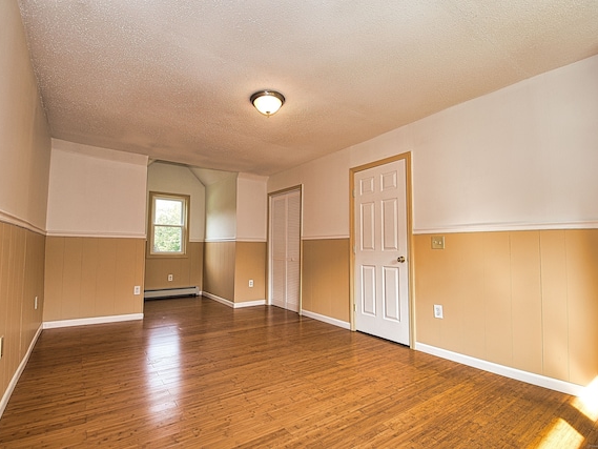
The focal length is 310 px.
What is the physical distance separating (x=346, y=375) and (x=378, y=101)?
2337mm

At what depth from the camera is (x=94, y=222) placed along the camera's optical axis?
158 inches

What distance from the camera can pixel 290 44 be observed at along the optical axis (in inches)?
78.5

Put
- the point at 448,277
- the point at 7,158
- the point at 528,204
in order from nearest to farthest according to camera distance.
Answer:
the point at 7,158
the point at 528,204
the point at 448,277

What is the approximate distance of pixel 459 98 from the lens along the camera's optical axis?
2750 millimetres

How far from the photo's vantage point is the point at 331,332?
3.71 meters

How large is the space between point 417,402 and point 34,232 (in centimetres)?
343

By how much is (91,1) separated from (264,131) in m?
2.02

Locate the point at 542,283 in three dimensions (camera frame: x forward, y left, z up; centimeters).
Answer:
(233, -178, -43)

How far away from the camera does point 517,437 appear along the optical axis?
5.56 feet

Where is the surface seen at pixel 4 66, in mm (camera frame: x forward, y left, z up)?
(1548, 1523, 815)

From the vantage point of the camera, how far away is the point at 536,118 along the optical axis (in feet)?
7.90

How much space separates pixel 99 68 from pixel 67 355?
250 centimetres

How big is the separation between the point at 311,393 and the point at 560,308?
1.85 meters

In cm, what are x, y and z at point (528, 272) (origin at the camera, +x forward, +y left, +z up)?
(241, -173, -37)

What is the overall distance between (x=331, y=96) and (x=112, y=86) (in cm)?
182

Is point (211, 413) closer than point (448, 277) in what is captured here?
Yes

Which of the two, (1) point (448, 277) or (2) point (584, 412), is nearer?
(2) point (584, 412)

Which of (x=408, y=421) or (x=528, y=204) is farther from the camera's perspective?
(x=528, y=204)

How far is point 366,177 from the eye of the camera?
3756mm

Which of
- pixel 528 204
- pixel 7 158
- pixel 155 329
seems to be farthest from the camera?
pixel 155 329

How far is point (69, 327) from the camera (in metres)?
3.72

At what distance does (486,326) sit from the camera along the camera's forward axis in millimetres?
2619
